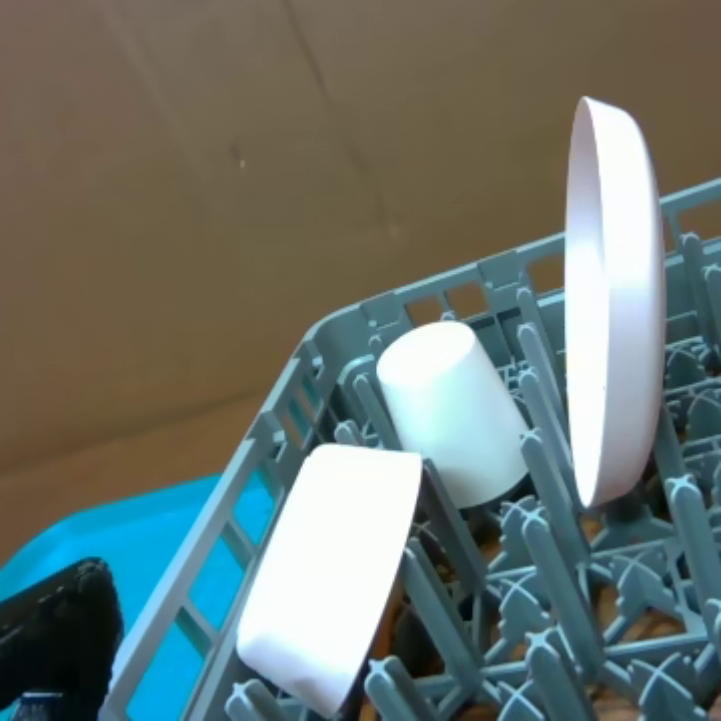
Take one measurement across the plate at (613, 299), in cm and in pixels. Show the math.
Physical span ≈ 14.8 cm
Edge pixels: (614, 107), (614, 499)
Apparent span = 499 - 107 = 392 px
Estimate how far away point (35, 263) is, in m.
0.674
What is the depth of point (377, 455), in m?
0.286
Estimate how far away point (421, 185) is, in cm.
57.4
